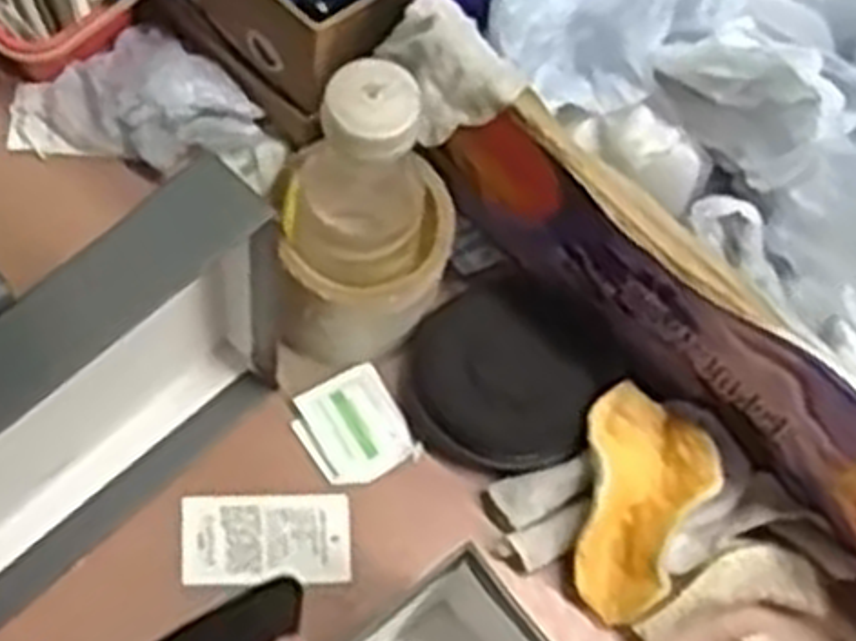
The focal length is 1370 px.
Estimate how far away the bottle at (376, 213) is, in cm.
62.4
